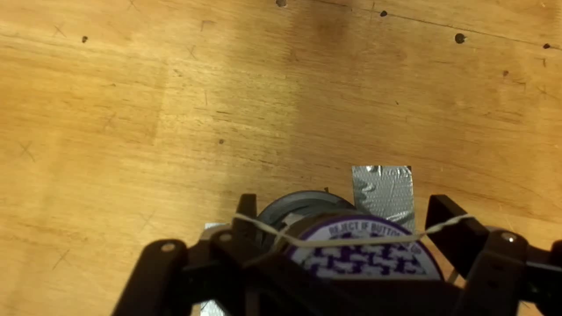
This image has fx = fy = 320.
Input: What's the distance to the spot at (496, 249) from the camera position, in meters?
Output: 0.105 m
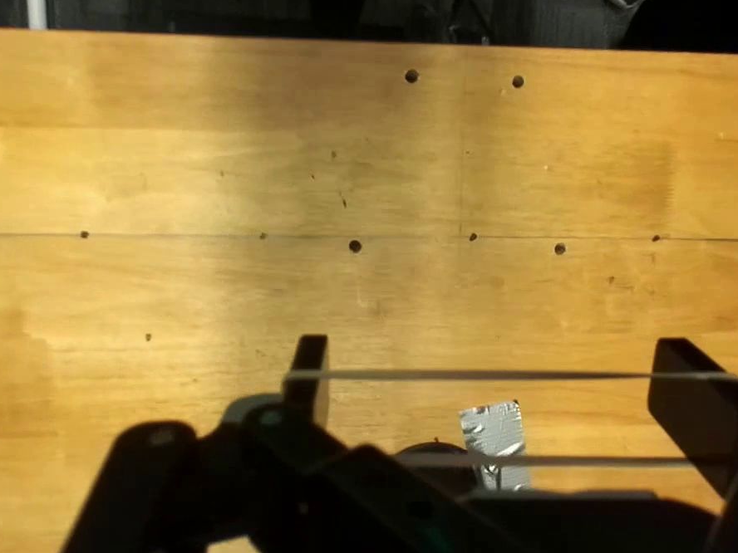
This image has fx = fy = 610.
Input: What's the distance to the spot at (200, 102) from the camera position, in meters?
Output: 0.432 m
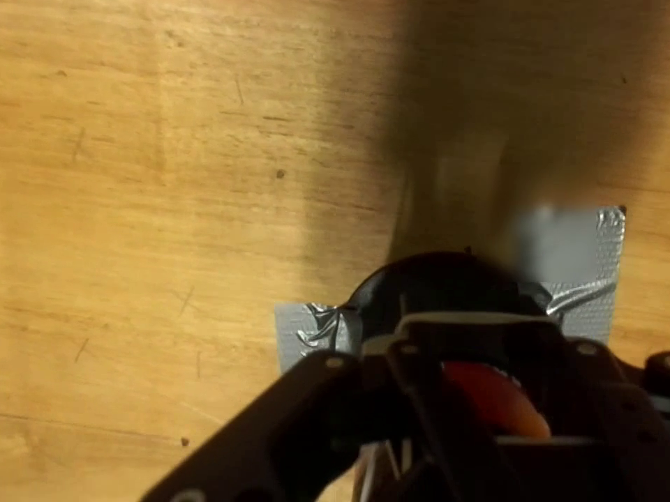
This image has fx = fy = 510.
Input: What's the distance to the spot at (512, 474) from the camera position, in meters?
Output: 0.075 m
